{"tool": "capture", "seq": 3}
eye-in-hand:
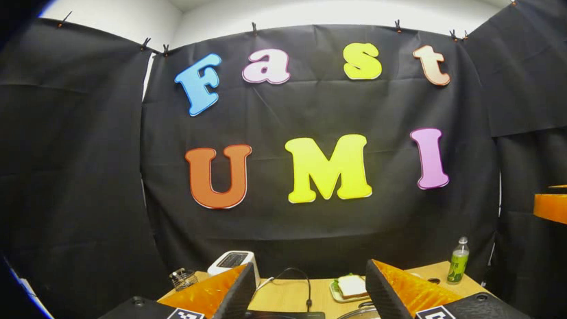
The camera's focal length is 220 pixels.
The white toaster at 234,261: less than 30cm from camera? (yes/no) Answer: No
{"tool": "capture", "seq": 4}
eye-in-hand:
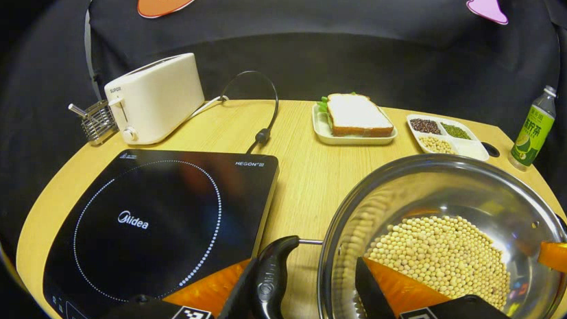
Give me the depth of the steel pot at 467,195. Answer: Approx. 17.5cm
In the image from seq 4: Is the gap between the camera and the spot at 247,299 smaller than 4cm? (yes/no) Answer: No
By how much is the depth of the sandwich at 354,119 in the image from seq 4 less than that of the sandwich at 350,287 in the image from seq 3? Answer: 25.0cm
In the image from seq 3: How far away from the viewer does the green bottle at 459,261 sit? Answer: Approx. 45.5cm
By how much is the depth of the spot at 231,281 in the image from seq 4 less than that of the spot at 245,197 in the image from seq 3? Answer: 79.3cm
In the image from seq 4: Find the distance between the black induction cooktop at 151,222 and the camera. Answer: Approx. 17.5cm
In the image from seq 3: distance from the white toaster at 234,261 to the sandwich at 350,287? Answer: Approx. 40.5cm
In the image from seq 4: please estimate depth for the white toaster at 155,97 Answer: Approx. 34.1cm
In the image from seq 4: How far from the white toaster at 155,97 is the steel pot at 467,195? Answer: Approx. 50.0cm
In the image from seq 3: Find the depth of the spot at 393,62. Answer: Approx. 89.3cm
